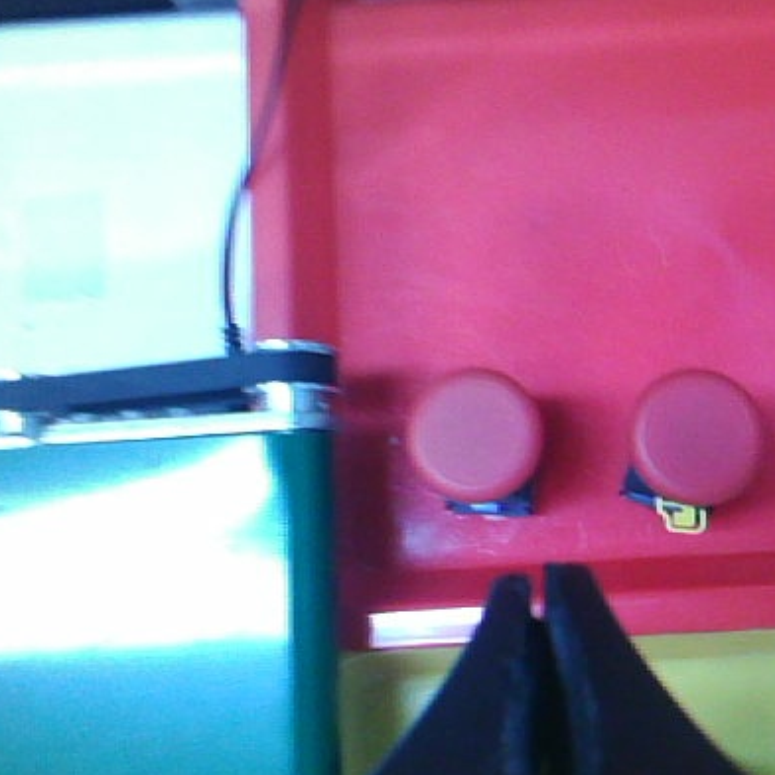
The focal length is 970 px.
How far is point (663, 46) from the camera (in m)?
0.37
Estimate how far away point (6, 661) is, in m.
0.27
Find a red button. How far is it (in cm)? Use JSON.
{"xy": [695, 426], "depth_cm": 26.8}
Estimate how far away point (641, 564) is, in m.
0.33
